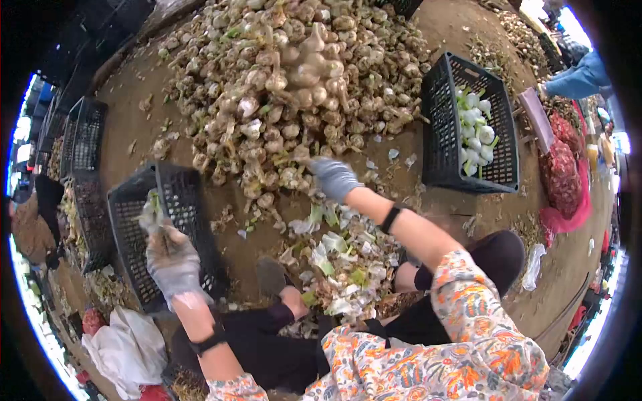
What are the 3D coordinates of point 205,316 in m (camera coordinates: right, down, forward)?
(-0.169, 0.166, 0.234)

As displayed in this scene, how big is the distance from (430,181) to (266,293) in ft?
2.213

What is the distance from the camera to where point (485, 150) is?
0.550 meters

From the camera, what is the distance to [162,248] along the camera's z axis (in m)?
0.274

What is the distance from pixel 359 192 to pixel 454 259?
0.694ft

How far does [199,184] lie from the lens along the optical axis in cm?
62.0

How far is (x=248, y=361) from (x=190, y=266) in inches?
27.75

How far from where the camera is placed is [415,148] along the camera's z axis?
0.663 meters

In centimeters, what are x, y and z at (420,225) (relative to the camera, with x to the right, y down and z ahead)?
(16.5, 3.6, 30.7)

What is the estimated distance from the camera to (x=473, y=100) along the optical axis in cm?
54.1

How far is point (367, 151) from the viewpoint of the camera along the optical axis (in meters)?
0.659

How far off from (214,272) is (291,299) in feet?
1.022

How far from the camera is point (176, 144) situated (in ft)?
2.110

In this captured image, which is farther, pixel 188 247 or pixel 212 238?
pixel 212 238

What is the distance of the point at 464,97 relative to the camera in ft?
1.841

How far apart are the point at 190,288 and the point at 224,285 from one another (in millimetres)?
477

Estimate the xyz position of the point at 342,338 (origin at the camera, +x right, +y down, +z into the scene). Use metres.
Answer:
(0.039, 0.240, 0.308)

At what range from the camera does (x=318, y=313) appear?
63.1cm

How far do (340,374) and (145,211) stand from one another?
0.724m
